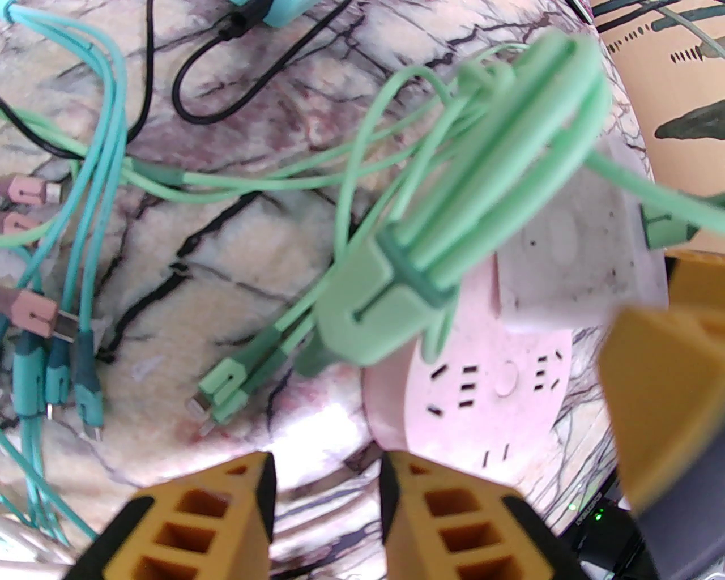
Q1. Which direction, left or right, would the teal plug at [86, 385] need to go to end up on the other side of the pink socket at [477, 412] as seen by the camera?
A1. Right

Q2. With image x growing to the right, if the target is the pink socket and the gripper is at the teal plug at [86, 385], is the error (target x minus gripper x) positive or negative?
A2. Positive

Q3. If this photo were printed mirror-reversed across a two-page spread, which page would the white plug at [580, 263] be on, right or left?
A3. Left

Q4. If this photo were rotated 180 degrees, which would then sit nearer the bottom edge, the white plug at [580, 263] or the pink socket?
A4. The white plug

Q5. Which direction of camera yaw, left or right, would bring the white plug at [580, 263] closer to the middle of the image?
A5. Right

